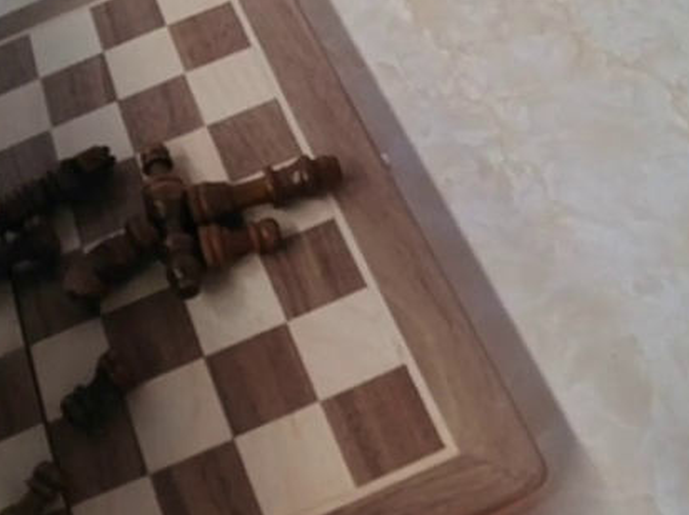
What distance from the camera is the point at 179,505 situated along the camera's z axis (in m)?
0.259

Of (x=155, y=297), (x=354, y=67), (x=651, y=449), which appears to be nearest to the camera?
(x=651, y=449)

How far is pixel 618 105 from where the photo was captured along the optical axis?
33.8 cm

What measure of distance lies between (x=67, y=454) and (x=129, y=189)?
10.3 centimetres

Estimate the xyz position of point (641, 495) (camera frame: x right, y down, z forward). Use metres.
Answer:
(0.097, 0.079, 0.266)

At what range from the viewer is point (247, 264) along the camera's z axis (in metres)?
0.297

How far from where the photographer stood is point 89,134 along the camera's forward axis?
0.334 metres

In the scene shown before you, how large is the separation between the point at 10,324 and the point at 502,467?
0.587 ft

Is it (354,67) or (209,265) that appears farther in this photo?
(354,67)

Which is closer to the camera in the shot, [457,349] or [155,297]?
[457,349]

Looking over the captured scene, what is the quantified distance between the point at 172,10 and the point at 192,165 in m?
0.086

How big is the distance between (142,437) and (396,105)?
17.0 centimetres

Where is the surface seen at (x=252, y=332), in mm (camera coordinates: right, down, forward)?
(-31, 25, 284)

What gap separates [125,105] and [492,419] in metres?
0.192

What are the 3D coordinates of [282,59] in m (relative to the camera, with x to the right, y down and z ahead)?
(-0.025, -0.081, 0.340)

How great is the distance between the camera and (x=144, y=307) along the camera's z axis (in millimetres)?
294

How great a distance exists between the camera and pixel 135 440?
0.271m

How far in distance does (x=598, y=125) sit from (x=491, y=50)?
59 millimetres

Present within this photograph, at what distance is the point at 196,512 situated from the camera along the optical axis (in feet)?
0.845

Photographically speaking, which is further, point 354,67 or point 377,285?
point 354,67

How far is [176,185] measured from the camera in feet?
0.981

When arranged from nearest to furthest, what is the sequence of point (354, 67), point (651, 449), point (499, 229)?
1. point (651, 449)
2. point (499, 229)
3. point (354, 67)

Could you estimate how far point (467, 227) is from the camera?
1.052 ft
